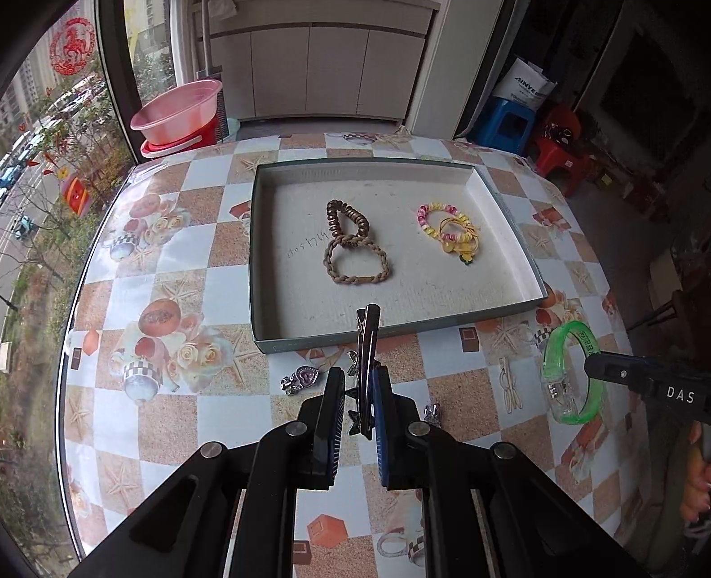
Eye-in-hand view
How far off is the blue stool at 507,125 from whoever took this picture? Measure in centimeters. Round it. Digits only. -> 135
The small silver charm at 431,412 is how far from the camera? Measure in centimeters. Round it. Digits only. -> 21
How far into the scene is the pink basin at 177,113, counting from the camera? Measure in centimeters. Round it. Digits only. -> 65
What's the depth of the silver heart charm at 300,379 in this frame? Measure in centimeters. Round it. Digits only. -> 21
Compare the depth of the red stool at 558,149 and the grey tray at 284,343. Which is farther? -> red stool
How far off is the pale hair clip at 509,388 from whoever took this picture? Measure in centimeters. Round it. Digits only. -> 23
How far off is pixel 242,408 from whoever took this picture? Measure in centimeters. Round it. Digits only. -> 20
